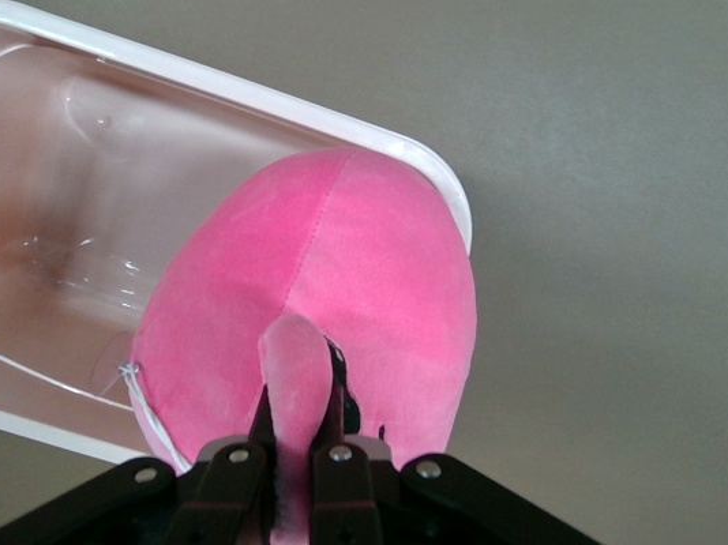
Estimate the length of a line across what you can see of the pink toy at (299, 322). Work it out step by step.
Physical span ≈ 12.9 cm
Edges: (186, 241), (450, 430)
Span in pixels = √((450 - 186)² + (430 - 241)²) = 325 px
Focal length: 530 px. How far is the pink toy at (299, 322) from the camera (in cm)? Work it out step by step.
Distance from the camera = focal length · physical span / span in pixels = 530 · 12.9 / 325 = 21.0 cm
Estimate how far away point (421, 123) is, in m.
0.430
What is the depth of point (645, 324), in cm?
46.6
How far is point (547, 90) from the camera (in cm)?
42.9
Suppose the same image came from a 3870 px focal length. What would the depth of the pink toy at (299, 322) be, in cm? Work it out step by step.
Distance from the camera = focal length · physical span / span in pixels = 3870 · 12.9 / 325 = 153.6 cm
